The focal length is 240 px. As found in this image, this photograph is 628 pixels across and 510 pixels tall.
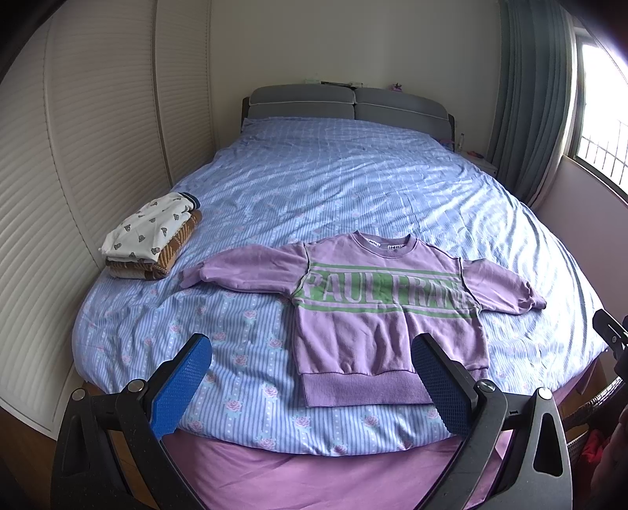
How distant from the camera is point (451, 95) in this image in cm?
163.1

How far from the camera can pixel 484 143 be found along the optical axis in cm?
185.9

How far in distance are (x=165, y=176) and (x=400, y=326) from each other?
1.811 metres

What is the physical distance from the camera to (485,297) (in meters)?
0.448

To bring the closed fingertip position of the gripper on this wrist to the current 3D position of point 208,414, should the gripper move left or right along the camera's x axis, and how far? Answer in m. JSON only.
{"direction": "left", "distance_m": 0.148}

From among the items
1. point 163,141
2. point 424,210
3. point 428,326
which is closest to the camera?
point 428,326

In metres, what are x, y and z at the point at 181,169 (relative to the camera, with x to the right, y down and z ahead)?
(-1.056, -0.797, 1.662)

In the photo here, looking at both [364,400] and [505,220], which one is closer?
[364,400]

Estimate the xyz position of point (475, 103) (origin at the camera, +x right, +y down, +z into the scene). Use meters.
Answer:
(1.681, -1.673, 1.601)

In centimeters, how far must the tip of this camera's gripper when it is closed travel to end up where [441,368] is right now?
7.3

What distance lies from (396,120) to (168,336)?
2079mm

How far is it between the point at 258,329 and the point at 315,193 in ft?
1.620

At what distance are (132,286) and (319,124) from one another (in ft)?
5.256

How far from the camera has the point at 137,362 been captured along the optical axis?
13.64 inches

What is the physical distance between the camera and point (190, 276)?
464 millimetres

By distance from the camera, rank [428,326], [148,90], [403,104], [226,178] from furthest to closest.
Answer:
1. [403,104]
2. [148,90]
3. [226,178]
4. [428,326]

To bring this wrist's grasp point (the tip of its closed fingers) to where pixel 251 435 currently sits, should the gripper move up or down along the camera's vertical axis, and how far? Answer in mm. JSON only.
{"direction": "down", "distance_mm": 199}

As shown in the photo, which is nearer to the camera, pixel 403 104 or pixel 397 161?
pixel 397 161

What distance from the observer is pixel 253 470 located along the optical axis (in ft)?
0.779

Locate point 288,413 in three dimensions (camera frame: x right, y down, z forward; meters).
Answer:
(-0.033, 0.215, 0.307)

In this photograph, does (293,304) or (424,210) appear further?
(424,210)

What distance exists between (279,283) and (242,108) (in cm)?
201.8

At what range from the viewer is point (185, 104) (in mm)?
1451

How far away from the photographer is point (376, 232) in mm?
595

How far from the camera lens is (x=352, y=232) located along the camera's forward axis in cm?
59.9

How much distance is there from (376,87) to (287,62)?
0.867 meters

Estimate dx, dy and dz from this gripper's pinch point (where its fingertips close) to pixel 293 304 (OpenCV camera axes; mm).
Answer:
(-32, 35, 309)
